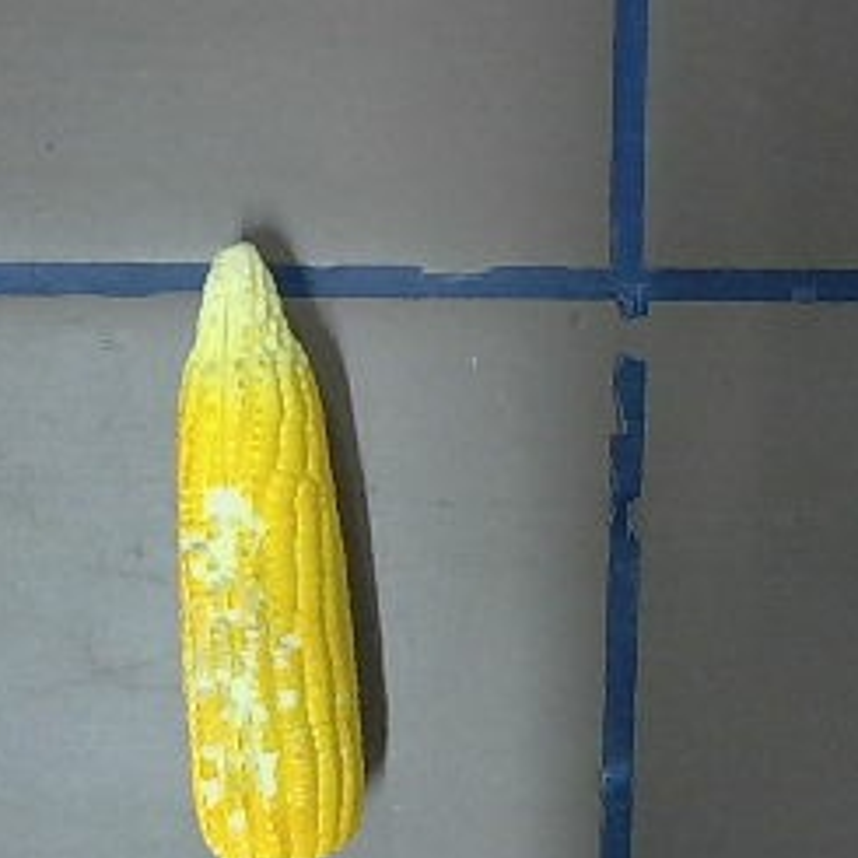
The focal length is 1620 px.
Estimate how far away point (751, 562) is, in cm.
50.3
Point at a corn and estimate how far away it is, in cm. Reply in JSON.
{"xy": [267, 649], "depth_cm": 46.4}
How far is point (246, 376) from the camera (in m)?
0.460
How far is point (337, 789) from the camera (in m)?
0.478
